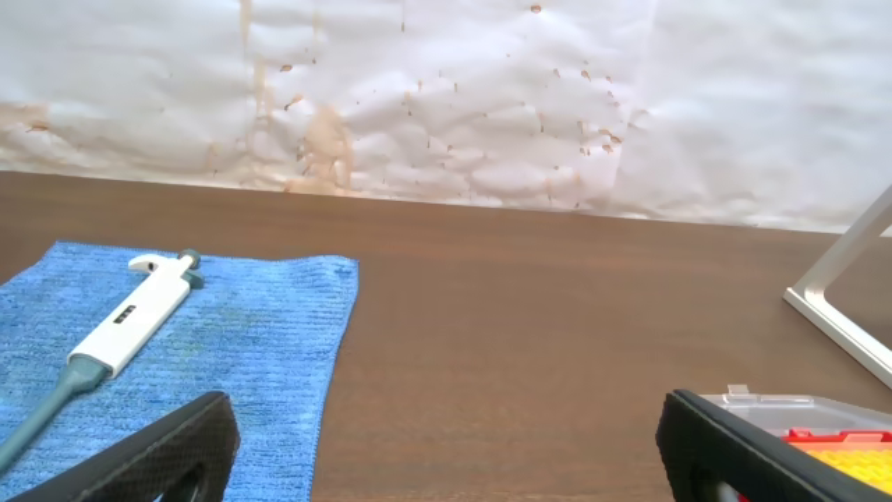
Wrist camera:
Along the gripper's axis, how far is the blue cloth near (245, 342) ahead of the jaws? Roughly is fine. about 19 centimetres
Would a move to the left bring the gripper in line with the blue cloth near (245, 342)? yes
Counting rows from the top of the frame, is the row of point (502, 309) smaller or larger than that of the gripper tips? smaller
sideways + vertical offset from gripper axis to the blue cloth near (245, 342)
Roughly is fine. 16 centimetres to the left; 14 centimetres down
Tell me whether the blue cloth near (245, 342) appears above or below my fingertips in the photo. above
